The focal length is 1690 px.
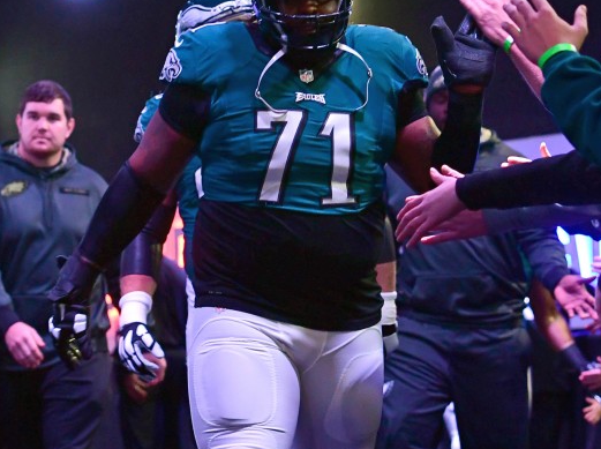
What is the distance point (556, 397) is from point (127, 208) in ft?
20.9

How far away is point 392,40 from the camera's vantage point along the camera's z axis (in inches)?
160

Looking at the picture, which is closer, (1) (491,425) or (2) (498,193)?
(2) (498,193)

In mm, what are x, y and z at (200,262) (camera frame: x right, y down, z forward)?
(-229, 87, 3860)

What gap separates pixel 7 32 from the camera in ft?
55.3

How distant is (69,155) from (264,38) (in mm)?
2726

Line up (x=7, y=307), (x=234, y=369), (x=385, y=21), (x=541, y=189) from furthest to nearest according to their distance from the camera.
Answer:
(x=385, y=21) → (x=7, y=307) → (x=234, y=369) → (x=541, y=189)

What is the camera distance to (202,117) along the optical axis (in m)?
3.90

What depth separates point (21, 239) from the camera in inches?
249

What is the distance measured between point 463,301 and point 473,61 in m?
2.43

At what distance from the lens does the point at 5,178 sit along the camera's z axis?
6.39 m

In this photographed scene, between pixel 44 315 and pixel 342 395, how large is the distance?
2.58 meters

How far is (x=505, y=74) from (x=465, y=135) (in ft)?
30.0

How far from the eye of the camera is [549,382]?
1007cm

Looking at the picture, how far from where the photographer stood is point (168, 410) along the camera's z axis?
9344mm

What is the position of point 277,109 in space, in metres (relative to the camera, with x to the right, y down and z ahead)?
(-0.05, -0.26, 3.84)

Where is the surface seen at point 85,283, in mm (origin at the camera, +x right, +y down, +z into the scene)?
(-535, 147, 4228)

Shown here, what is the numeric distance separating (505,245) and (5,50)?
11.3 metres

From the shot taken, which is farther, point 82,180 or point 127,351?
point 82,180

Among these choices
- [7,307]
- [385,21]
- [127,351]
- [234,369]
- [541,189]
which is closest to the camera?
[541,189]

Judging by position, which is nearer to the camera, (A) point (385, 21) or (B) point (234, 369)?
(B) point (234, 369)

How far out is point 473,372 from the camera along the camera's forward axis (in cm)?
617

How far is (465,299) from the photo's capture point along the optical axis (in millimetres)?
6189
